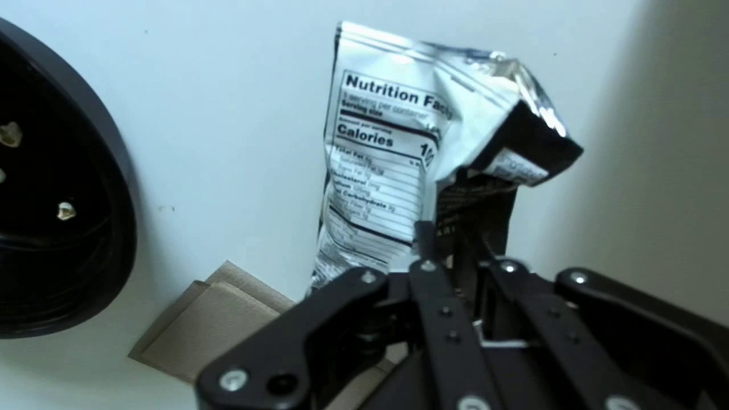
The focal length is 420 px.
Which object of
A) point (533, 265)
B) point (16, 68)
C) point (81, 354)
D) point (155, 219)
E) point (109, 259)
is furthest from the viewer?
point (81, 354)

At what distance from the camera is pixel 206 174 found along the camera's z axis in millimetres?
226

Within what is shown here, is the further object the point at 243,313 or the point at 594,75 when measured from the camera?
the point at 243,313

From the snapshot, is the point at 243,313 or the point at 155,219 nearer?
the point at 155,219

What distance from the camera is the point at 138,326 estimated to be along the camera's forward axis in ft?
0.952

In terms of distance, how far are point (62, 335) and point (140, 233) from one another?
120 millimetres

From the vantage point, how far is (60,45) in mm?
189

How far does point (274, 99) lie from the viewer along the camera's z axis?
0.669 ft

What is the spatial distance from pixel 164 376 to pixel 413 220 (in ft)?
0.869

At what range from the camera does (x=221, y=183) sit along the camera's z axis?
229 millimetres

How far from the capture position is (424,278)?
0.399 ft

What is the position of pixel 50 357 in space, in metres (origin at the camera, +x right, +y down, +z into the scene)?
(-0.233, 0.112, 0.308)

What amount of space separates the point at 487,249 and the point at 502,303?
0.030m

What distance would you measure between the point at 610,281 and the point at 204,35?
0.186 m

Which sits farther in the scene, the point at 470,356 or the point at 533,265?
the point at 533,265

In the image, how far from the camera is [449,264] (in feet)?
0.563

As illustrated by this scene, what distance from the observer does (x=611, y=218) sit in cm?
24.7

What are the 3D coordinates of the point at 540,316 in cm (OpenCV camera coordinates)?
(4.0, 2.5, 9.6)

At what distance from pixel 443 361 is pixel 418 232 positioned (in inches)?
3.23

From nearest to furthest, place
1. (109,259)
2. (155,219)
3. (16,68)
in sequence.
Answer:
(16,68) → (109,259) → (155,219)

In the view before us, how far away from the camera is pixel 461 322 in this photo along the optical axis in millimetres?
94

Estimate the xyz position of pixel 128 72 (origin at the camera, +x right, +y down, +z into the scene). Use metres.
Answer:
(-0.112, -0.063, 0.196)

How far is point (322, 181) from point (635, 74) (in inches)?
6.43
